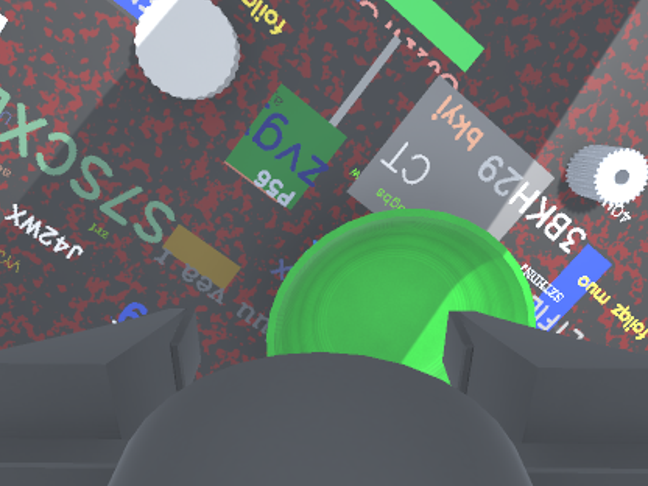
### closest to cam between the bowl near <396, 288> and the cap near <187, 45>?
Of the bowl near <396, 288> and the cap near <187, 45>, the one in front from the camera's view is the cap.

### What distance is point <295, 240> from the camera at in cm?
The camera sees point <295, 240> at a depth of 21.7 cm.

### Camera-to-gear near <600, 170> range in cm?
The gear near <600, 170> is at a depth of 19.7 cm.

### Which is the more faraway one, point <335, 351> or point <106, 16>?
Of point <335, 351> and point <106, 16>, the more distant from the viewpoint is point <335, 351>.

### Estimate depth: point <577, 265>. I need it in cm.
The z-distance from the camera to point <577, 265> is 22.9 cm.

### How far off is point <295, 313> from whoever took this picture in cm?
In this image, the depth of point <295, 313> is roughly 21.0 cm.

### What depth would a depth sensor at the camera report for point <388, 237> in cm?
Point <388, 237> is at a depth of 20.9 cm.

